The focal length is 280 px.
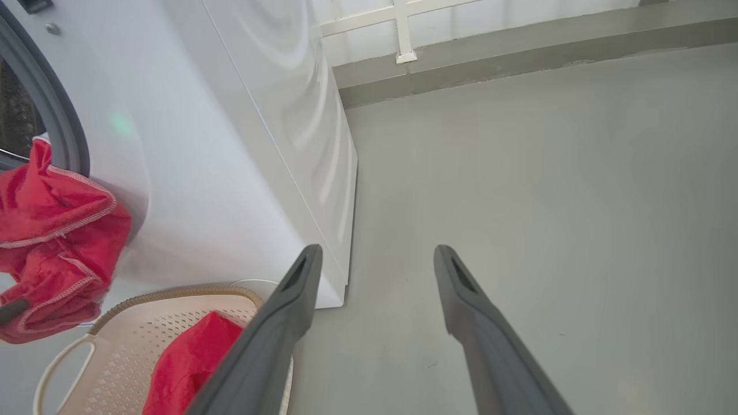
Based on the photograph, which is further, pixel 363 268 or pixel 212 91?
pixel 363 268

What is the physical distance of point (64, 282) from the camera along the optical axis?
274 mm

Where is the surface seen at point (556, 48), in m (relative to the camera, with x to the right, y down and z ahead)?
(0.605, -0.584, 0.874)

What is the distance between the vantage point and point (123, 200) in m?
0.319

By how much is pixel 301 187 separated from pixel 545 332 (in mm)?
399

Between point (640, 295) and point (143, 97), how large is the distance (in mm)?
640

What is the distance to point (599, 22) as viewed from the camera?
923 mm

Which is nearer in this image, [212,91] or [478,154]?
[212,91]

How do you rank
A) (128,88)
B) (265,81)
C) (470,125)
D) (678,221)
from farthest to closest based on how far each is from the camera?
(470,125) > (678,221) > (265,81) > (128,88)

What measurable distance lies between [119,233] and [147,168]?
10.1 centimetres

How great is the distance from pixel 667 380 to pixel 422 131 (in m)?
0.730

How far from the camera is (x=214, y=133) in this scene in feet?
0.773

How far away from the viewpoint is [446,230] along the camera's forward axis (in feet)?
1.862

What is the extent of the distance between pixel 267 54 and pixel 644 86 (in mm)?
997

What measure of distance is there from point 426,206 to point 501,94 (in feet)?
1.750

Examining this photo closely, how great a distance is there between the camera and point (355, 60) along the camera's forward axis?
114.7 cm

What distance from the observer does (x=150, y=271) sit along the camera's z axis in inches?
15.73

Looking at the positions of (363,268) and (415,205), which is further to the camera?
(415,205)

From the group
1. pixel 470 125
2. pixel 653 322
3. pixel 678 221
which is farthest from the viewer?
pixel 470 125

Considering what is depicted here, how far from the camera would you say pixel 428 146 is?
2.547ft

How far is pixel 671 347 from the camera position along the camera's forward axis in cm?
35.0

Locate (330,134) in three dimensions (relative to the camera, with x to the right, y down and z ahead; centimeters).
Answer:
(-6.8, -18.1, 53.2)

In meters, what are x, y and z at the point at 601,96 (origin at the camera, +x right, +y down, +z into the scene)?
(0.647, -0.370, 0.751)
